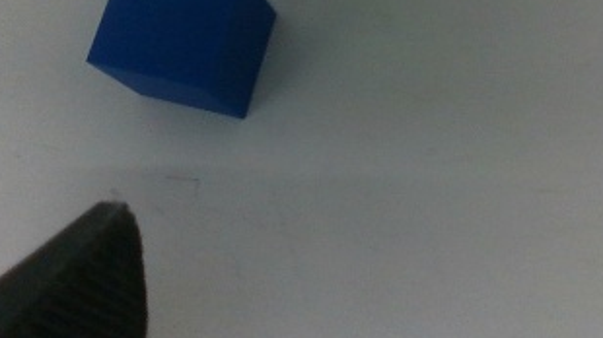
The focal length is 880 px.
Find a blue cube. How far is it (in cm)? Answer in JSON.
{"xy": [179, 41], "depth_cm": 33.2}
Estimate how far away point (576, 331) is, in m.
0.321
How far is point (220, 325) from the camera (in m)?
0.341
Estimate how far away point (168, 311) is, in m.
0.346
